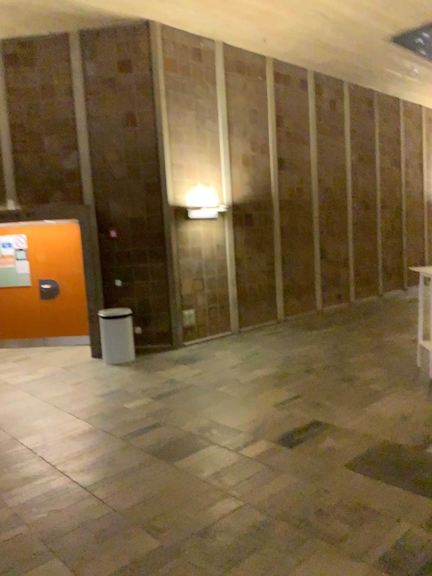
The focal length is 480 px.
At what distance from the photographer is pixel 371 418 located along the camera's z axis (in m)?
4.04

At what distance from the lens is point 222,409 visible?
450 cm

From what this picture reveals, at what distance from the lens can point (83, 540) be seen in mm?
2682

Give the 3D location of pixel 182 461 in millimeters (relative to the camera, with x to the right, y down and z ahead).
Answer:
(-241, 1318, 3506)

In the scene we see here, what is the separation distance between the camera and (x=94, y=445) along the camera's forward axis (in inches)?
152

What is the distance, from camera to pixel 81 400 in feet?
15.9

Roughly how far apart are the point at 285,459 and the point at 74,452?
1.65 m

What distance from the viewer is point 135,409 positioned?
180 inches

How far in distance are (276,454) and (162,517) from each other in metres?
1.04

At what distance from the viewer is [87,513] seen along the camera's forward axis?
293 centimetres

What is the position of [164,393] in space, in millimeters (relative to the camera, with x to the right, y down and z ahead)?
(-530, 1170, 4988)

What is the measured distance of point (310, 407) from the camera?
4426 millimetres

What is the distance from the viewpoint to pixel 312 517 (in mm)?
2734

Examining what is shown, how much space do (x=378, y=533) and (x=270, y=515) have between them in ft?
1.95

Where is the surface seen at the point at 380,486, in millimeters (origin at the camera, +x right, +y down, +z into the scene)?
(1043, 1290, 3016)
